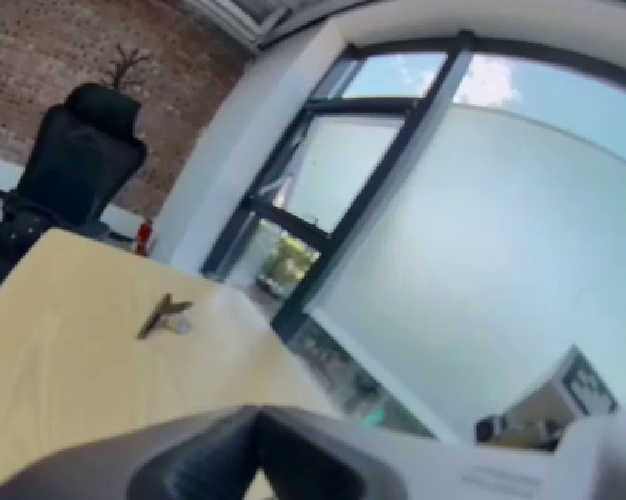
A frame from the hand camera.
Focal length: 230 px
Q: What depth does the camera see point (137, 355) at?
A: From the viewpoint of this photo, point (137, 355) is 24.3 centimeters away.
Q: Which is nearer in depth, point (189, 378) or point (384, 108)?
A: The nearer to the camera, of point (189, 378) and point (384, 108), is point (189, 378).
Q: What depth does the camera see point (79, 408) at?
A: From the viewpoint of this photo, point (79, 408) is 12.1 centimeters away.
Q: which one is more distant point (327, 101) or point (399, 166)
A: Between point (327, 101) and point (399, 166), the more distant from the lens is point (327, 101).
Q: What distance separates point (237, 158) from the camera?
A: The photo places point (237, 158) at a depth of 152.1 centimeters.
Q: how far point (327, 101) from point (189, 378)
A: The vector from point (327, 101) to point (189, 378) has a length of 178.5 centimeters.
